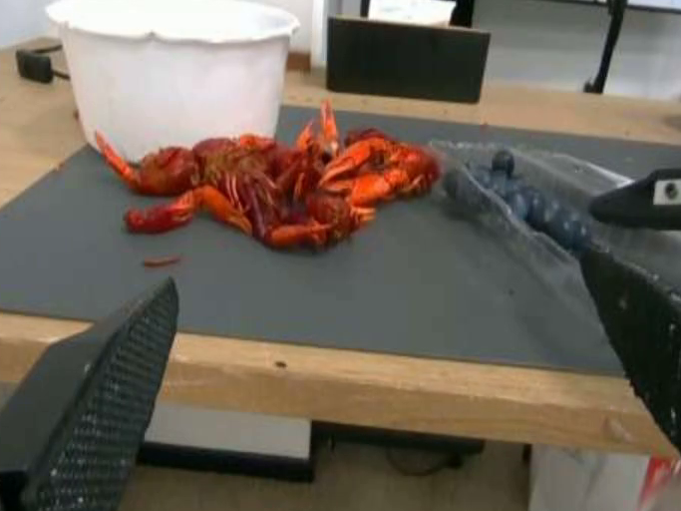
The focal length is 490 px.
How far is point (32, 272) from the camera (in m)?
0.29
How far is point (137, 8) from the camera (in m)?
0.55
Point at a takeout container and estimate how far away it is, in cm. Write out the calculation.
Position in the image: (168, 70)
Edges: (70, 79), (283, 74)
Size in the image = sqrt((283 - 70)^2 + (79 - 74)^2) = 213 px
True size ≈ 18.5 cm
Distance from the camera = focal length * true size / size in the image = 490 * 18.5 / 213 = 42.6 cm
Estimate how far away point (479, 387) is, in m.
0.25
